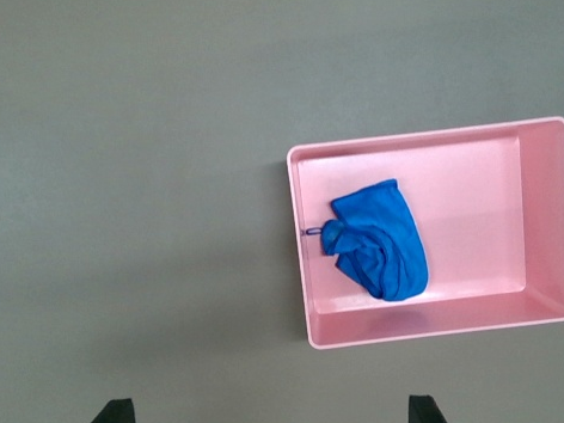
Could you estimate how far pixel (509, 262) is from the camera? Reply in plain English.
About 63.2 cm.

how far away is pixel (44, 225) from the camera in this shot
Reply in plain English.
Depth: 65.3 cm.

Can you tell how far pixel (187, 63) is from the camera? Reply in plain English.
About 62.6 cm.

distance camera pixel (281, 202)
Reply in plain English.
That's 63.8 cm.

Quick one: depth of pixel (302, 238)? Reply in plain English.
Around 62.6 cm.

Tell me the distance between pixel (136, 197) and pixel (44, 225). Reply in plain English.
About 13.6 cm, straight-line.

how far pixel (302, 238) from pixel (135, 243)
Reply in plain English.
Somewhere around 23.3 cm.

